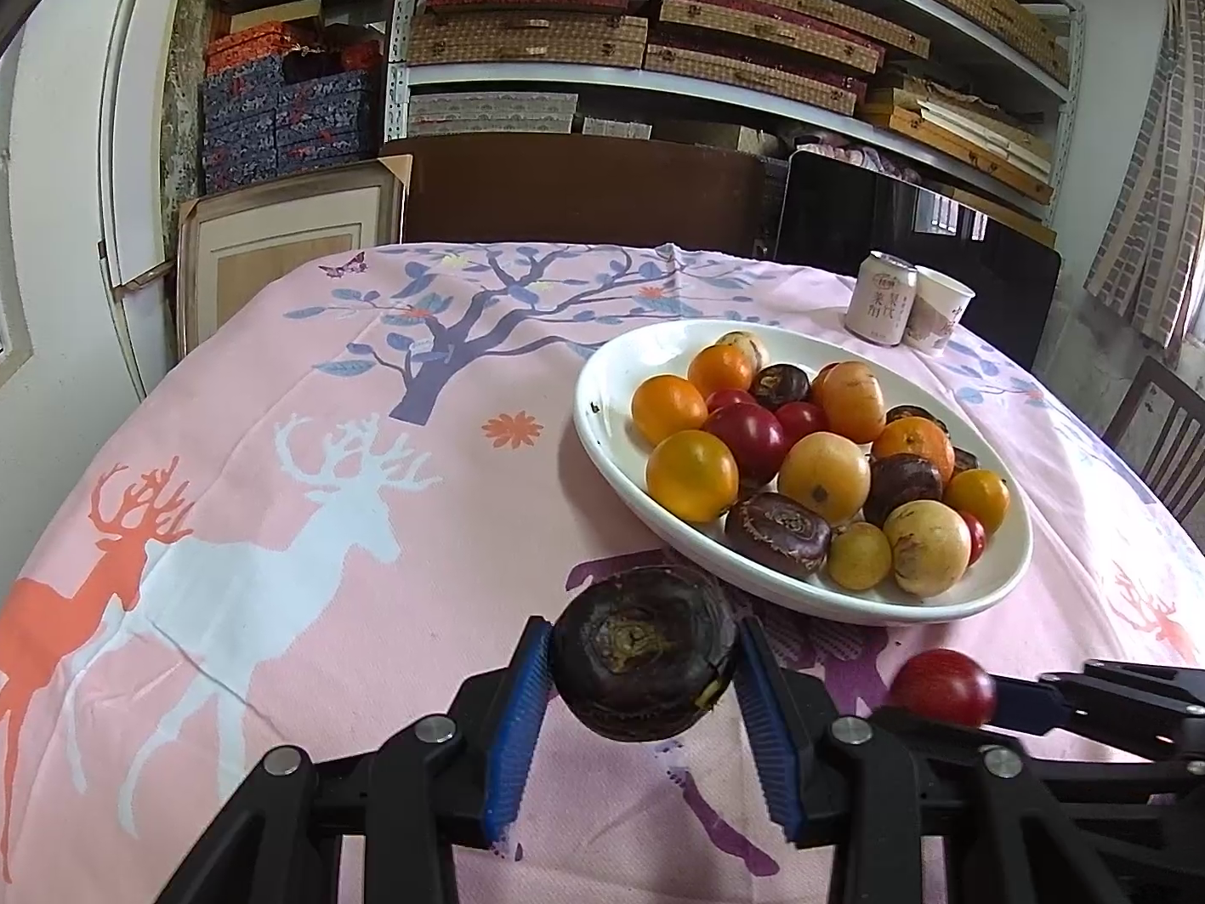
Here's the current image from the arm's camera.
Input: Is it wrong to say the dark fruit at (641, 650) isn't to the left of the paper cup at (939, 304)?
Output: yes
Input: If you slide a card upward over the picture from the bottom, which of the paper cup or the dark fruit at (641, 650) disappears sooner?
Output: the dark fruit
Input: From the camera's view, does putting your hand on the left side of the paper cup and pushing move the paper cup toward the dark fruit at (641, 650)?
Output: no
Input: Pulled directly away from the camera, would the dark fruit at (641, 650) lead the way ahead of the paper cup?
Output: no
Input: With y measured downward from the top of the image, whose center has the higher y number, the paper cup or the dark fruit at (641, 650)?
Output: the dark fruit
